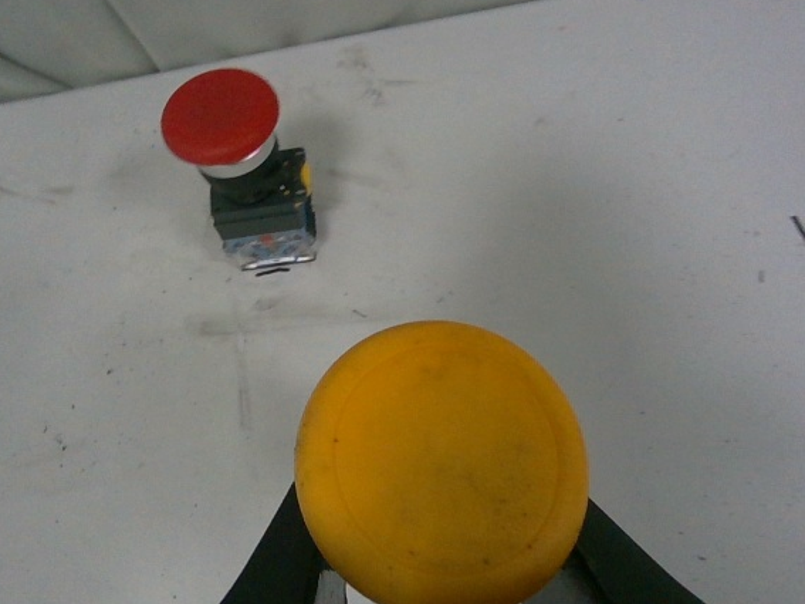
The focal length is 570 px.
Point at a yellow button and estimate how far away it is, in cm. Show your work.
Location: (440, 464)
Endpoints: (296, 471), (587, 471)
Size in the image = 587 - 296 = 291 px
True size: about 3.6 cm
Depth = focal length * true size / size in the image = 570 * 3.6 / 291 = 7.1 cm
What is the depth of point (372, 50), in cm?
28.1
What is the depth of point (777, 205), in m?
0.219
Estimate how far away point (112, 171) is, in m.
0.272
